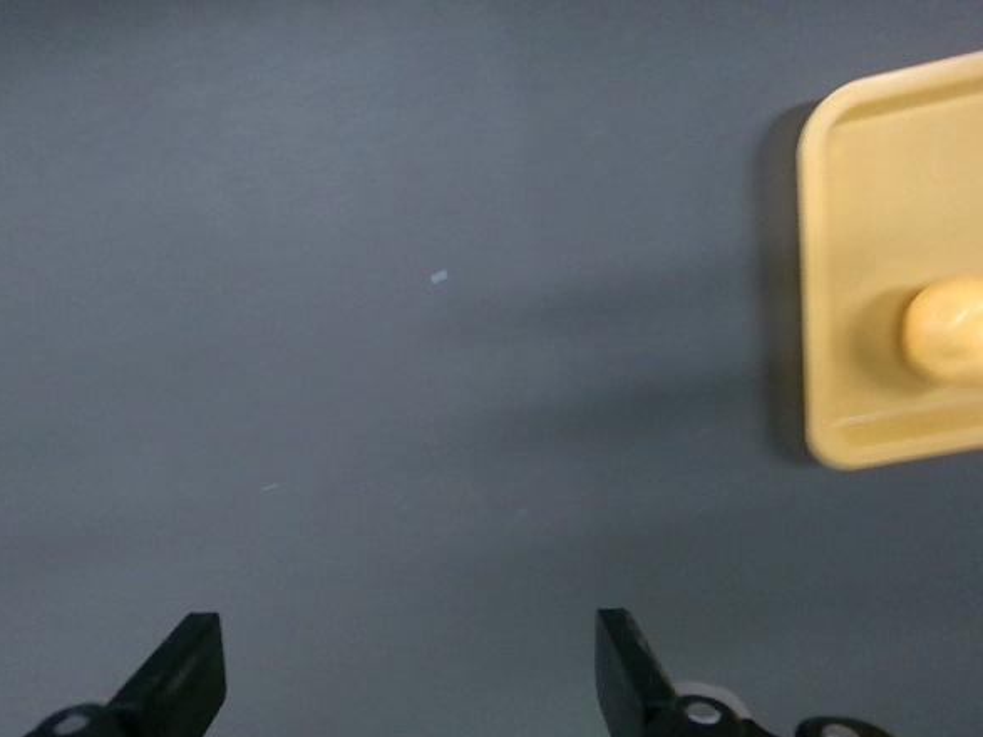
1. Determine the vertical component, in the gripper camera image, of the potato's offset from the gripper's pointing line. Tell me briefly.
Move 0.092 m up.
2. To get my fingers lined up with the potato, which way and how far do I move sideways? Tell me briefly.
Best guess: 0.333 m to the right.
3. How far should I advance the hand so its fingertips are level with the potato? Tell me briefly.
0.267 m or so.
